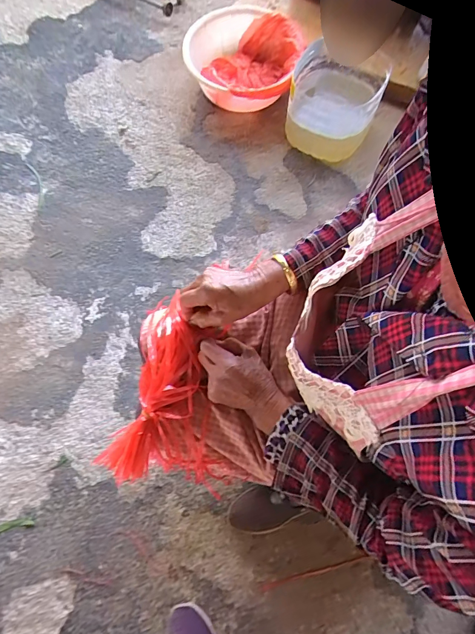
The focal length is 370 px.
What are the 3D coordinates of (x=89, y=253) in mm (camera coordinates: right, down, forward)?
(-421, -182, 1040)

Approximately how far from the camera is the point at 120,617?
0.769m

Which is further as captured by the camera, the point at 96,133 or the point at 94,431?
the point at 96,133

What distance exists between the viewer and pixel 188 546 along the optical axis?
80.9 centimetres

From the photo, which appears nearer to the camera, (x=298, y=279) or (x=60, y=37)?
(x=298, y=279)

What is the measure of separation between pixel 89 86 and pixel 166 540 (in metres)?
1.378

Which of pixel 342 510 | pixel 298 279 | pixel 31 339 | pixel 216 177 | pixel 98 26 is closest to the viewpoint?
pixel 342 510

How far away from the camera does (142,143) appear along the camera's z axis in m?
1.158

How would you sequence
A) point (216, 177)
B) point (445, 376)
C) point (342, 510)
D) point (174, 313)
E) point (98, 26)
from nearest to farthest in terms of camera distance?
point (445, 376) → point (342, 510) → point (174, 313) → point (216, 177) → point (98, 26)

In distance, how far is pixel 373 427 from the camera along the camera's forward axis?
304mm

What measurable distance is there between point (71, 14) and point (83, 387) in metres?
1.340

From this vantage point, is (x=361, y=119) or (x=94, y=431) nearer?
(x=94, y=431)

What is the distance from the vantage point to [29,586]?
78.9cm

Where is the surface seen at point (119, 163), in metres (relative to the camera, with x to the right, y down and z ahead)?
(-0.365, -0.472, 1.129)

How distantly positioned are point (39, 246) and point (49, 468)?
23.74 inches

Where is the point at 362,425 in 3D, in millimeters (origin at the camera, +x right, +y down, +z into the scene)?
(108, 94, 317)

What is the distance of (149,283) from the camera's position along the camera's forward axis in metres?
1.010

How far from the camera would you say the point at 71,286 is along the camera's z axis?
1.013m

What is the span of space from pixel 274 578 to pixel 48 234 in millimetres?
1049

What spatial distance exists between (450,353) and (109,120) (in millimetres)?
1285

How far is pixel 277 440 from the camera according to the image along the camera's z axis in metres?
0.466

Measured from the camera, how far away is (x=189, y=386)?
51.5cm

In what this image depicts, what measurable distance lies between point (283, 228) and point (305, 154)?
0.869ft
